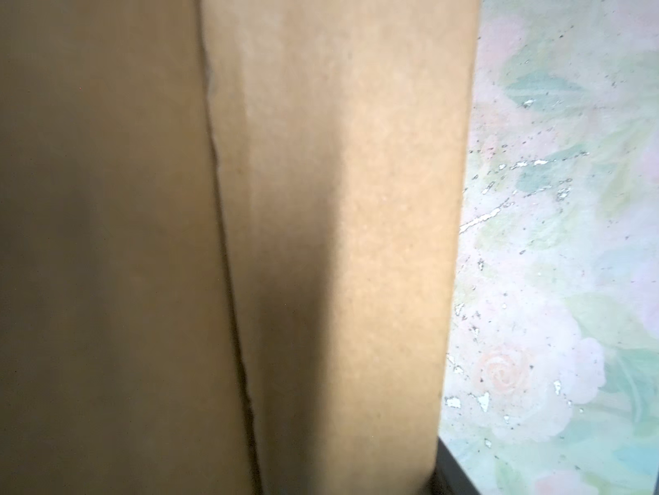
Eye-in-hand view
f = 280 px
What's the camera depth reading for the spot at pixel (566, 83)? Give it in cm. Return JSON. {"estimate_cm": 19.9}
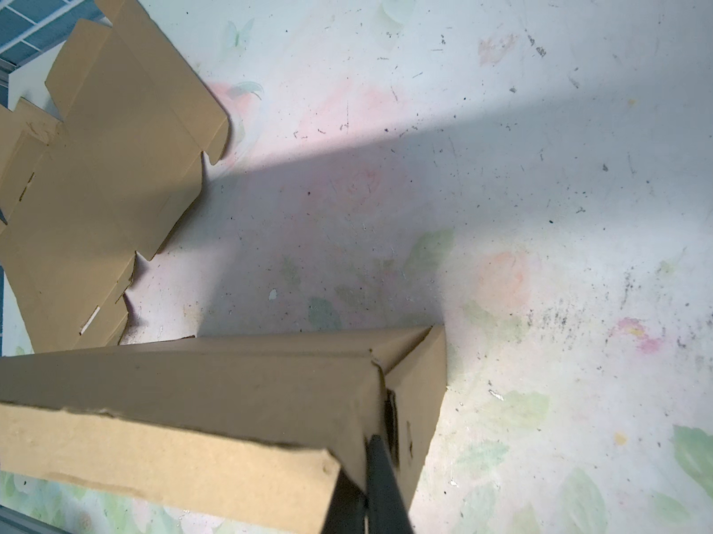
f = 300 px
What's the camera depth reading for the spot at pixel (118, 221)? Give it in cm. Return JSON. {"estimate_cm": 42.6}
